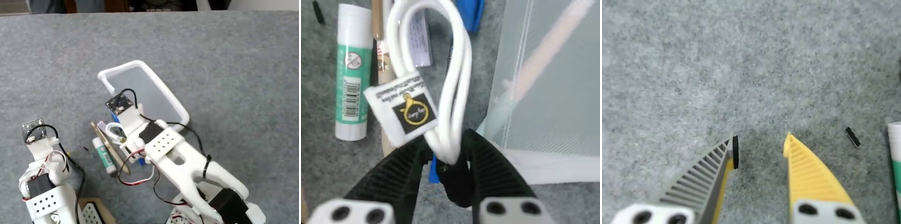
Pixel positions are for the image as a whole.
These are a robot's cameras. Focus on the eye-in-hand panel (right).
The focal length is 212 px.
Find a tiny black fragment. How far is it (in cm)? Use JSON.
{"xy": [853, 137], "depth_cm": 13.3}
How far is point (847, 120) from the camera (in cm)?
13.4
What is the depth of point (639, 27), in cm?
13.8
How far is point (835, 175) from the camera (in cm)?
13.5
